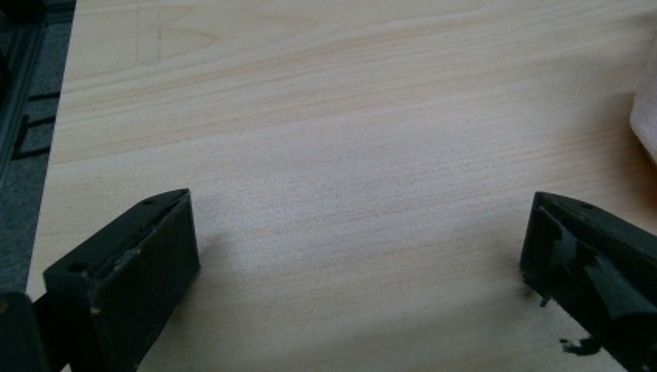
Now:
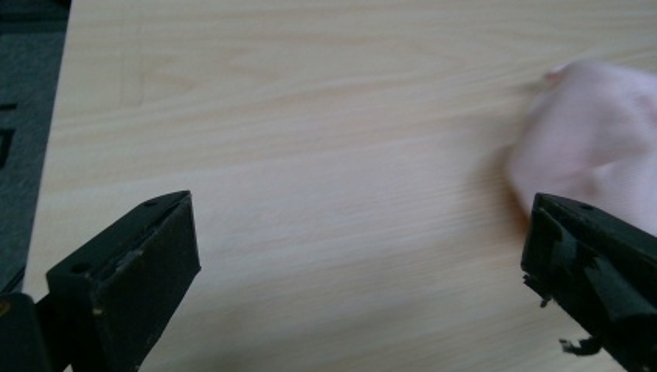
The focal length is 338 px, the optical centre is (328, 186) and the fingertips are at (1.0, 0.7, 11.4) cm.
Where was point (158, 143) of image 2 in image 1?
[178, 105]
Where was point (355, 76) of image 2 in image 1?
[410, 18]
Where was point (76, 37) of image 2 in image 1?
out of view
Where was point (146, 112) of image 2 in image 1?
[164, 70]
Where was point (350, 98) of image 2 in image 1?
[405, 44]
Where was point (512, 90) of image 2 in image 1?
[616, 24]
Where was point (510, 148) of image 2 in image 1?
[629, 96]
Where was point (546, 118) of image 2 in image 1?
out of view
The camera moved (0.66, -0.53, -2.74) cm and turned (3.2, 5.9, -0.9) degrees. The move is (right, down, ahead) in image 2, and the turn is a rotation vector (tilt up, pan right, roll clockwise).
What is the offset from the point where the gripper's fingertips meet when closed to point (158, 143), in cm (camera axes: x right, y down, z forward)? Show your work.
Match in image 1: (178, 105)
Lens distortion: small
Without the rotation = (178, 105) rotated by (-3.2, -5.9, 0.9) degrees = (138, 118)
Shift in y = 118 - 143 = -25 px
Pixels from centre = 118 - 186 = -68 px
Depth = (focal length * move down - pixels from centre * move ahead) / shift = (338 * (-0.53) - (-68) * (-2.74)) / (-25) = (-179.14 - 186.32) / (-25) = -365.46 / (-25) = 14.6 cm
Right of the camera = (x - centre x) * depth / focal length = (158 - 328) * 14.6 / 338 = -7.3 cm
Down from the camera = (y - centre y) * depth / focal length = (143 - 186) * 14.6 / 338 = -1.9 cm
From the fingertips = (right, down, depth) - fingertips = (-7.3, -1.9, 14.6) - (1.0, 0.7, 11.4) = (-8.3, -2.6, 3.2) cm
Is that point where the fingertips would close? no
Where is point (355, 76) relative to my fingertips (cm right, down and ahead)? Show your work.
Match in image 1: (410, 18)
Lens distortion: small
Without the rotation = (410, 18) rotated by (-3.2, -5.9, 0.9) degrees = (375, 45)
Shift in y = 45 - 76 = -31 px
Pixels from centre = 45 - 186 = -141 px
Depth = (focal length * move down - pixels from centre * move ahead) / shift = (338 * (-0.53) - (-141) * (-2.74)) / (-31) = (-179.14 - 386.34) / (-31) = -565.48 / (-31) = 18.2 cm
Right of the camera = (x - centre x) * depth / focal length = (355 - 328) * 18.2 / 338 = 1.5 cm
Down from the camera = (y - centre y) * depth / focal length = (76 - 186) * 18.2 / 338 = -5.9 cm
From the fingertips = (right, down, depth) - fingertips = (1.5, -5.9, 18.2) - (1.0, 0.7, 11.4) = (0.5, -6.6, 6.8) cm
Is that point where the fingertips would close? no
